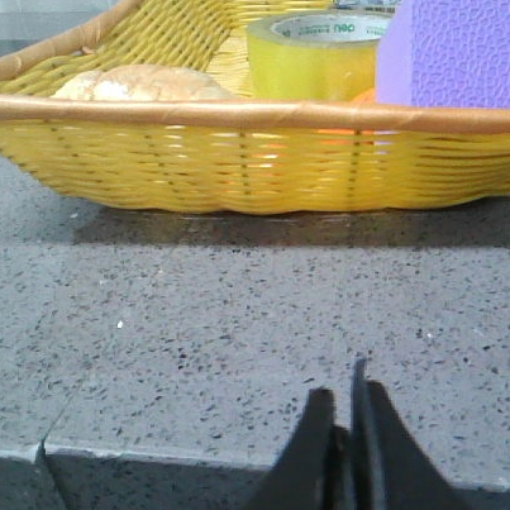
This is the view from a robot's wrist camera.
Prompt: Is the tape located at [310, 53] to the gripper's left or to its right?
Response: left

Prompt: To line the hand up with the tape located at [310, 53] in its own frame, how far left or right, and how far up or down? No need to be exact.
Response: left by 2 cm, up by 6 cm

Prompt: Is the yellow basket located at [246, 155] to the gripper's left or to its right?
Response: left

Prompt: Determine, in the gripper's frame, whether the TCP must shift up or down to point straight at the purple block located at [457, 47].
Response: up

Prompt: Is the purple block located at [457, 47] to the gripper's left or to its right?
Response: right

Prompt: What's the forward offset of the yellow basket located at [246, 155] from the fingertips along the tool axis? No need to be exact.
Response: 16 cm

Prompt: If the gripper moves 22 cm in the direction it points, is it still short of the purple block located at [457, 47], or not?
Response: nope

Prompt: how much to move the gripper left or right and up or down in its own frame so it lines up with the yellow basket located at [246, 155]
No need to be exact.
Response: left by 4 cm, up by 2 cm

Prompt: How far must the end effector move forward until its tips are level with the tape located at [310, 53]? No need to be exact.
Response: 25 cm

